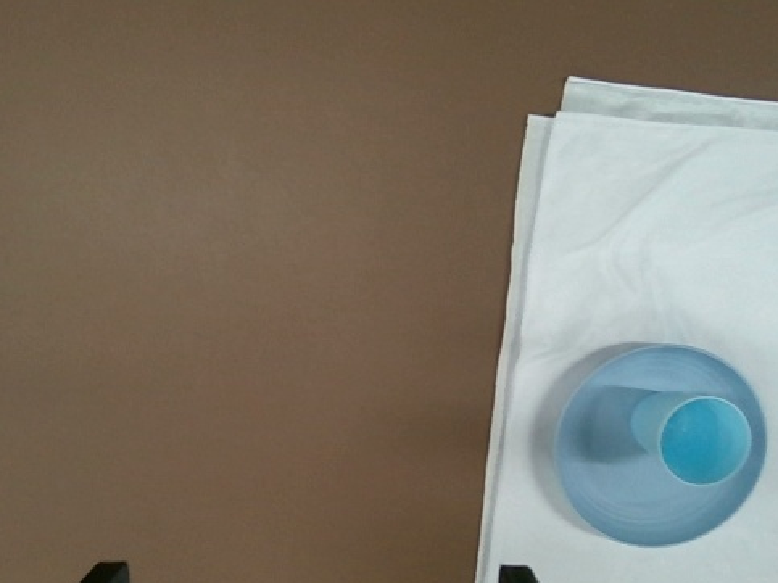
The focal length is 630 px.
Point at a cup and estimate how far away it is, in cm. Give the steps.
Location: (699, 435)
Edges: (687, 482), (693, 395)
Size in the image = sqrt((693 - 687)**2 + (482 - 395)**2) = 87 px
True size ~ 7.7 cm
Distance from the camera = focal length * true size / size in the image = 630 * 7.7 / 87 = 55.8 cm
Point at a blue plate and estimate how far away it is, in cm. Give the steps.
Location: (617, 487)
Edges: (566, 492), (754, 397)
Size in the image = sqrt((754 - 566)**2 + (492 - 397)**2) = 211 px
True size ~ 20.0 cm
Distance from the camera = focal length * true size / size in the image = 630 * 20.0 / 211 = 59.7 cm
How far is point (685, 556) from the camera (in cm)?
61.9
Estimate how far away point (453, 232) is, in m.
0.584
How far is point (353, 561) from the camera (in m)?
0.634
